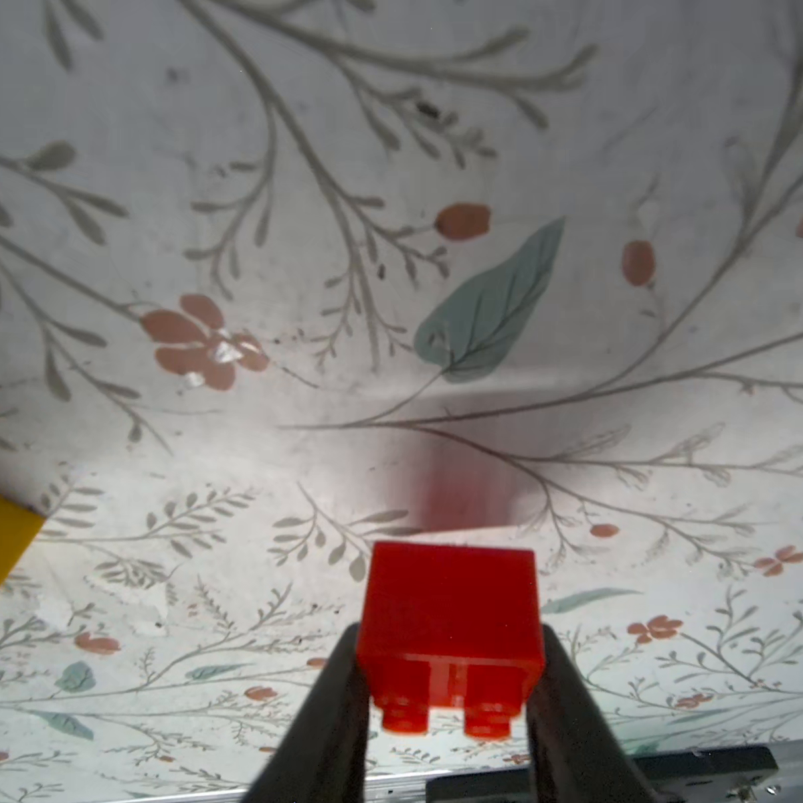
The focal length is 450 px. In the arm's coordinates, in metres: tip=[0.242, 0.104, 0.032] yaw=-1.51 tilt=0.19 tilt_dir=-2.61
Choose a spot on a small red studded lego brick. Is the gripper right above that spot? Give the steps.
Small red studded lego brick: pixel (451, 616)
Spot straight below the gripper: (457, 650)
Offset right in the picture ≈ -0.001 m
Offset up in the picture ≈ 0.017 m
Picture right, in the arm's axes = (cos(yaw), sin(yaw)) = (cos(-1.51), sin(-1.51)) = (0.061, -0.998)
Picture up, in the arm's axes = (-sin(yaw), cos(yaw)) = (0.998, 0.061)
Move = offset right · picture right + offset up · picture up = -0.001 · (0.061, -0.998) + 0.017 · (0.998, 0.061) = (0.017, 0.002) m
Goal = tip + move = (0.242, 0.104) + (0.017, 0.002) = (0.259, 0.106) m
Length of the move = √(0.017² + 0.002²) = 0.017 m
Lined up (within 0.02 m)? 0.017 < 0.02, so yes
